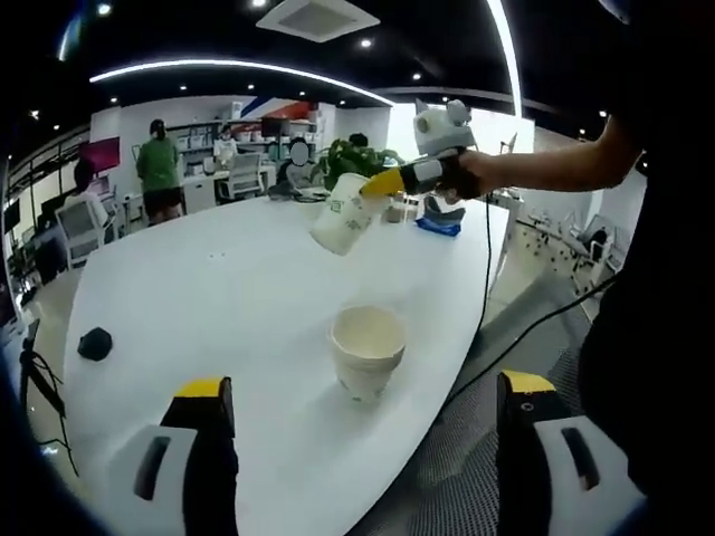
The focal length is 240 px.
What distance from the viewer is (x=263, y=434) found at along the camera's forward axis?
0.20m

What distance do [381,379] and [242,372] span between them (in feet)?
0.62

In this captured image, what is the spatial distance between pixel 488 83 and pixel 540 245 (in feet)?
10.94

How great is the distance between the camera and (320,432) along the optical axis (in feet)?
0.69

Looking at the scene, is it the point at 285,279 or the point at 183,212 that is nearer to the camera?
the point at 285,279

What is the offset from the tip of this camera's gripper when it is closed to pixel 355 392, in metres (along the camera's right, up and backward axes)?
(-0.005, -0.090, -0.116)

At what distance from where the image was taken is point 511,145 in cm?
221.0

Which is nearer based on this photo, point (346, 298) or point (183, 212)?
point (346, 298)

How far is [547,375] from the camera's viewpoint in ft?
0.56

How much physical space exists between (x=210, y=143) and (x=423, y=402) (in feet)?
18.91

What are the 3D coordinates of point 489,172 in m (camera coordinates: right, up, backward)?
(0.181, 0.136, -0.282)

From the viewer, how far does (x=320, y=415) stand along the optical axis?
231 millimetres

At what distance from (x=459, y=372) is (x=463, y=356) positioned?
1.16 inches

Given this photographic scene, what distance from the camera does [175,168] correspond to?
1.61m

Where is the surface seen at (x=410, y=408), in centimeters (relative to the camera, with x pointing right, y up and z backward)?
(5.9, -17.1, -24.8)

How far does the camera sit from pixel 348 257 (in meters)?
0.60

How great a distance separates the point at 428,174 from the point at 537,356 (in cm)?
25.5

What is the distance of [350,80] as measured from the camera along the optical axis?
4211 mm

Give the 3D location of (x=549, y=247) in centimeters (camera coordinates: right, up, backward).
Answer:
(355.9, 39.7, -346.5)

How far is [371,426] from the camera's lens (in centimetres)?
22.5

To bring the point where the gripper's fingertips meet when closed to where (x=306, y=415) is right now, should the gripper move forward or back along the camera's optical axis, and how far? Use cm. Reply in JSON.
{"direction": "forward", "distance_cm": 10.4}

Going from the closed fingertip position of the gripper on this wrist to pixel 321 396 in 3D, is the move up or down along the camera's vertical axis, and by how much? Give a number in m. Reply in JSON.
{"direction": "down", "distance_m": 0.107}

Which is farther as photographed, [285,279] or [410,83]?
[410,83]

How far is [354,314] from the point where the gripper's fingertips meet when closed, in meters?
0.12

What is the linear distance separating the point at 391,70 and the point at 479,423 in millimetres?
5495

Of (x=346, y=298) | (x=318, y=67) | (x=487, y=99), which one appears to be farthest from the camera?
(x=487, y=99)

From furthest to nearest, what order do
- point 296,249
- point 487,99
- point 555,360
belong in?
point 487,99, point 296,249, point 555,360
